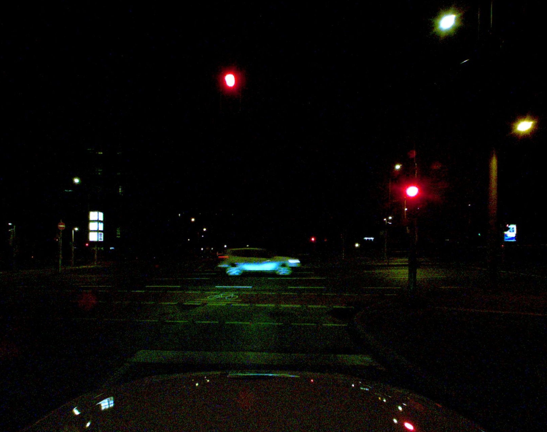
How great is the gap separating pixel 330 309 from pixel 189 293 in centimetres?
506

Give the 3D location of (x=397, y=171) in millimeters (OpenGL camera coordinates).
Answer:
(18224, 6280, -51705)

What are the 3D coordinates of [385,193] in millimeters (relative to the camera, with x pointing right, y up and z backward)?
(16346, 3143, -50771)

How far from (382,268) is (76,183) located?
57091 mm

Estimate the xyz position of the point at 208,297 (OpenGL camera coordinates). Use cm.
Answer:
(-207, -256, -1003)

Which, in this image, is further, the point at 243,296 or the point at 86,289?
the point at 86,289

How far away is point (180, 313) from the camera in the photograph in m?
7.53

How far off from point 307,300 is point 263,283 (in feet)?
16.2

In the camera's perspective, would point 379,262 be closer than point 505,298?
No

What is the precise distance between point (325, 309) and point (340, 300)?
5.32 feet

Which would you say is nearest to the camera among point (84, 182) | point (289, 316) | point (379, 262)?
point (289, 316)

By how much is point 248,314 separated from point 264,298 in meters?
2.52

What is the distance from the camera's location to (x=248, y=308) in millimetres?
8354

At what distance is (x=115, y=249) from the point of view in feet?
171

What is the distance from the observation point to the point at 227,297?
33.5 feet

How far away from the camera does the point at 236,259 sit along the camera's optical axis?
17.7 metres

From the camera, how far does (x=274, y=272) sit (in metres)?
17.7

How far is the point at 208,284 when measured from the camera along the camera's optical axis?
13.9m

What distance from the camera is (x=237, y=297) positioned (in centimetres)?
1008

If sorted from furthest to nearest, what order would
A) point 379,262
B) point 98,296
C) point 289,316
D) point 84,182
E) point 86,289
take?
point 84,182, point 379,262, point 86,289, point 98,296, point 289,316

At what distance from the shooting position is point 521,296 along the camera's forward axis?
9.61 meters

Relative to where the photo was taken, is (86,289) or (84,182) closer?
(86,289)

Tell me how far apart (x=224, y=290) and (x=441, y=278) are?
34.9ft
